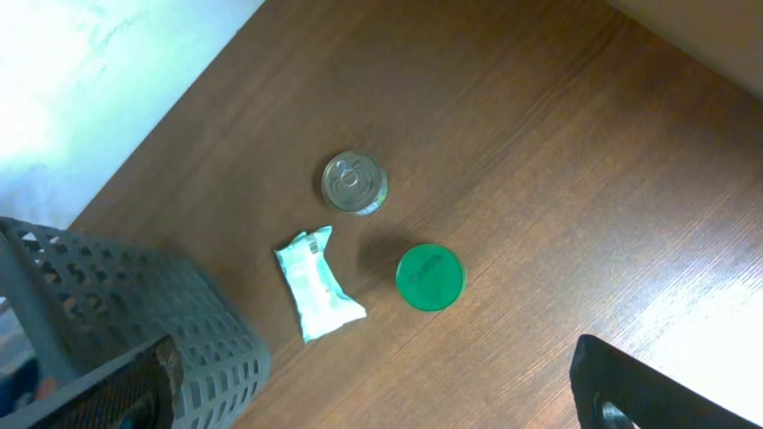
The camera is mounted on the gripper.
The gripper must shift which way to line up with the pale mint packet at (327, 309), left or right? Left
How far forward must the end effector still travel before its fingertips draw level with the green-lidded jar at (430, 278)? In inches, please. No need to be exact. Approx. 10 in
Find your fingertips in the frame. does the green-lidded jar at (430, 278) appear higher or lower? Higher
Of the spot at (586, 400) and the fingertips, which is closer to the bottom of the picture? The spot at (586, 400)
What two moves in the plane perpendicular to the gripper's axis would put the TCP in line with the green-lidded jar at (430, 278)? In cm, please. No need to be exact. Right: 5 cm, down: 14 cm
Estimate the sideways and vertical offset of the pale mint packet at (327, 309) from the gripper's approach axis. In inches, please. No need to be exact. Left: 2 in, down: 9 in
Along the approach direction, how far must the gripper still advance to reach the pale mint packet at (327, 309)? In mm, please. Approx. 293 mm
